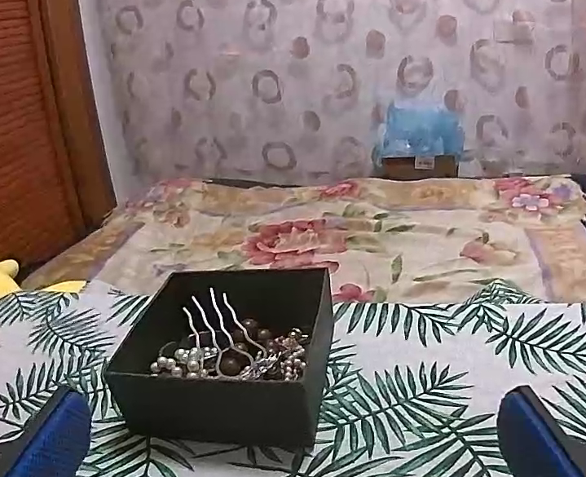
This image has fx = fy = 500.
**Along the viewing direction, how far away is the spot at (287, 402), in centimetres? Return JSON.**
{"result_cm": 27.2}

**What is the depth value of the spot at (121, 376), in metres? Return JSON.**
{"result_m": 0.287}

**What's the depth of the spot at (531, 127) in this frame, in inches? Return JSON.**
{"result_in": 75.7}

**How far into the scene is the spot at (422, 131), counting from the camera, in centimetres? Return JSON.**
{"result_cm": 202.1}

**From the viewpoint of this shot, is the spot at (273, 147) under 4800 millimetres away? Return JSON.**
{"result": true}

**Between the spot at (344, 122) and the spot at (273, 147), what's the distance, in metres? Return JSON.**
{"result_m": 0.344}

